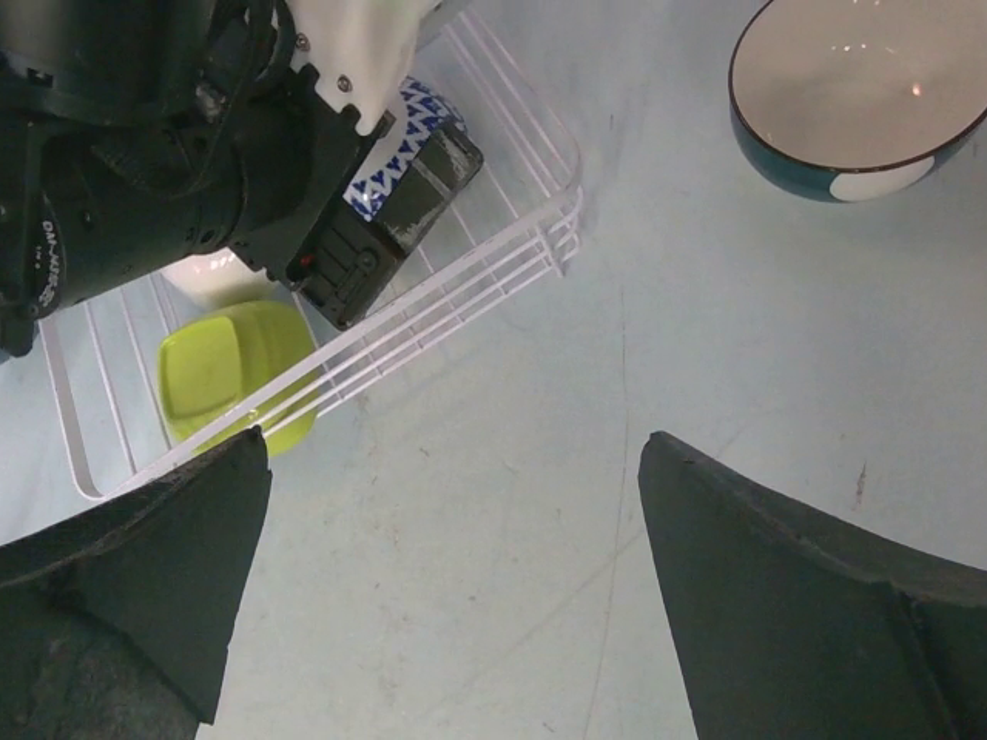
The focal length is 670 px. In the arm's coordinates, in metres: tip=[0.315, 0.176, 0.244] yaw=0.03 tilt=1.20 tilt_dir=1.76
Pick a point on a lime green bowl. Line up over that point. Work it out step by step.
Lime green bowl: at (224, 355)
Where the gripper would land: (616, 511)
Error right in the image: about -0.206 m
Error up in the image: about 0.090 m
Image right, in the arm's axes = (cos(yaw), sin(yaw)) = (cos(0.03), sin(0.03)) = (1.000, 0.030)
Image up, in the arm's axes = (-sin(yaw), cos(yaw)) = (-0.030, 1.000)
Move = error right * image right + error up * image up = -0.206 * (1.000, 0.030) + 0.090 * (-0.030, 1.000) = (-0.209, 0.084) m
Goal = tip + move = (0.315, 0.176) + (-0.209, 0.084) = (0.106, 0.260) m
Distance to move = sqrt((-0.209)^2 + 0.084^2) = 0.225 m
Already lined up (within 0.02 m)? 0.225 >= 0.02, so no
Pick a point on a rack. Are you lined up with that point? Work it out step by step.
Rack: at (500, 242)
Where the gripper would land: (616, 511)
Error right in the image: about -0.051 m
Error up in the image: about 0.154 m
Image right, in the arm's axes = (cos(yaw), sin(yaw)) = (cos(0.03), sin(0.03)) = (1.000, 0.030)
Image up, in the arm's axes = (-sin(yaw), cos(yaw)) = (-0.030, 1.000)
Move = error right * image right + error up * image up = -0.051 * (1.000, 0.030) + 0.154 * (-0.030, 1.000) = (-0.056, 0.152) m
Goal = tip + move = (0.315, 0.176) + (-0.056, 0.152) = (0.259, 0.328) m
Distance to move = sqrt((-0.056)^2 + 0.152^2) = 0.162 m
Lined up (within 0.02 m)? 0.162 >= 0.02, so no
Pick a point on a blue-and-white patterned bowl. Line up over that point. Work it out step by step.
Blue-and-white patterned bowl: at (869, 77)
Where the gripper would land: (616, 511)
Error right in the image: about 0.147 m
Error up in the image: about 0.214 m
Image right, in the arm's axes = (cos(yaw), sin(yaw)) = (cos(0.03), sin(0.03)) = (1.000, 0.030)
Image up, in the arm's axes = (-sin(yaw), cos(yaw)) = (-0.030, 1.000)
Move = error right * image right + error up * image up = 0.147 * (1.000, 0.030) + 0.214 * (-0.030, 1.000) = (0.141, 0.218) m
Goal = tip + move = (0.315, 0.176) + (0.141, 0.218) = (0.456, 0.394) m
Distance to move = sqrt(0.141^2 + 0.218^2) = 0.260 m
Already lined up (within 0.02 m)? 0.260 >= 0.02, so no
